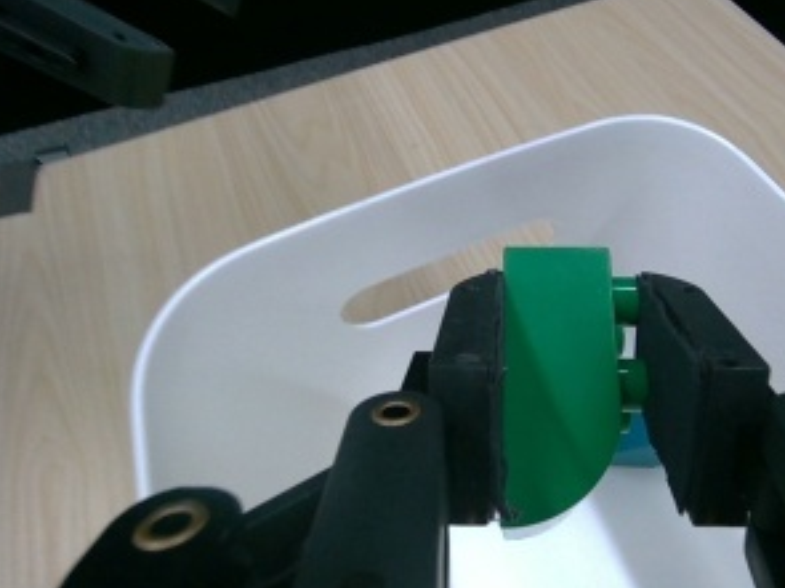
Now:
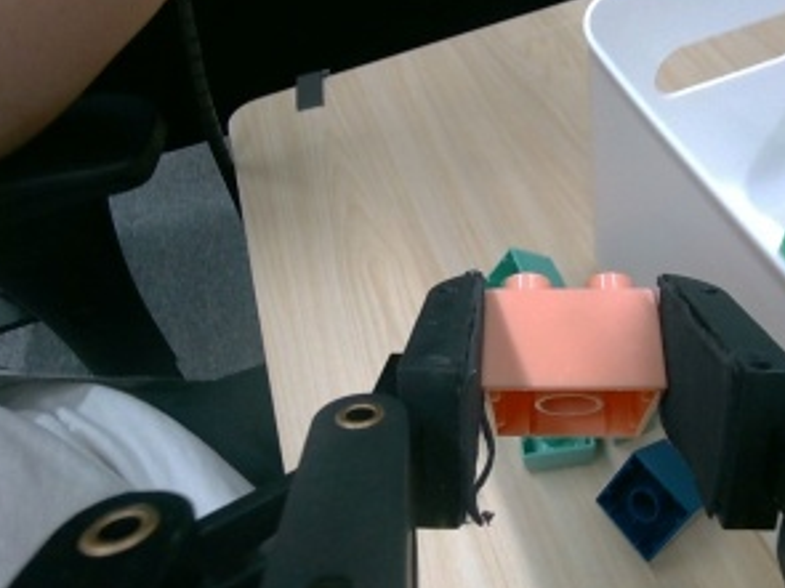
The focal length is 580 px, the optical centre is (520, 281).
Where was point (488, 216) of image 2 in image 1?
hidden
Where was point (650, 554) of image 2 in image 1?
out of view
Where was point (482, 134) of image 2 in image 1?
hidden
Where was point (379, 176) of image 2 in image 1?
[83, 330]
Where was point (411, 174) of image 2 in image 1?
[125, 327]
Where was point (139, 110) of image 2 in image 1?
out of view
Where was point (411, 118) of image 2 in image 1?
[142, 237]
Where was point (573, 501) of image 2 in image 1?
out of view
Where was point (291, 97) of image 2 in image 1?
out of view
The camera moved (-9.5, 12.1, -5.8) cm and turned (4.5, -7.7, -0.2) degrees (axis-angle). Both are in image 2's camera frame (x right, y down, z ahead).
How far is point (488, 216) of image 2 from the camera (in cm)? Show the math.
In image 1: hidden, so can't triangulate
Depth ≈ 35.8 cm
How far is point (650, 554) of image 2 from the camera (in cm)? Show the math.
In image 1: out of view, so can't triangulate
Depth ≈ 22.7 cm
